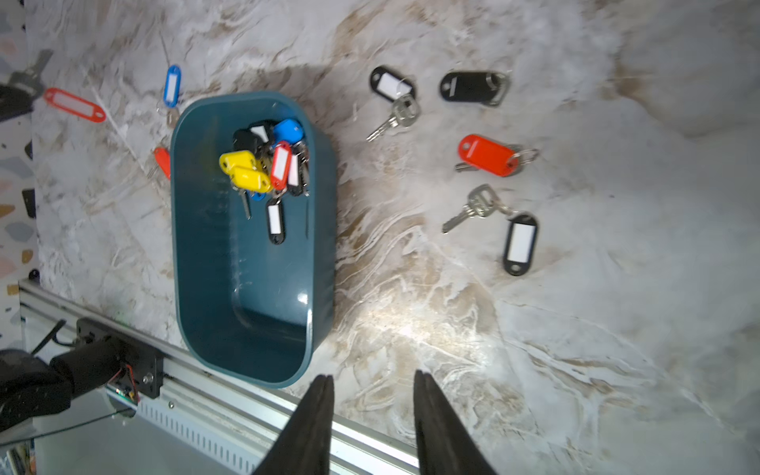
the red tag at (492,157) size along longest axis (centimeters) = 5.1
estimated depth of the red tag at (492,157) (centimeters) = 22.3
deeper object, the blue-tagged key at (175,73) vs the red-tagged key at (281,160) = blue-tagged key
